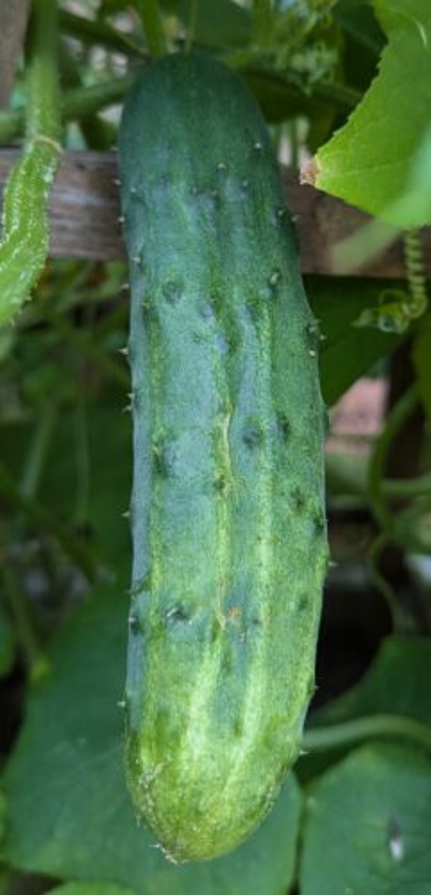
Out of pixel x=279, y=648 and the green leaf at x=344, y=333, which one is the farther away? green leaf at x=344, y=333
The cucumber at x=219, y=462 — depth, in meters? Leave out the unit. 0.538
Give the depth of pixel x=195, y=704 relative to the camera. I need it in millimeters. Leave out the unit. 527
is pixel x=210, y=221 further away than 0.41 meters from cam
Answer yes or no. yes
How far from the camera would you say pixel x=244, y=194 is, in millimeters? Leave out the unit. 576
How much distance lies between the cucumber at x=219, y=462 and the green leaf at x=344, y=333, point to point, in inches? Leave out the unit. 5.4
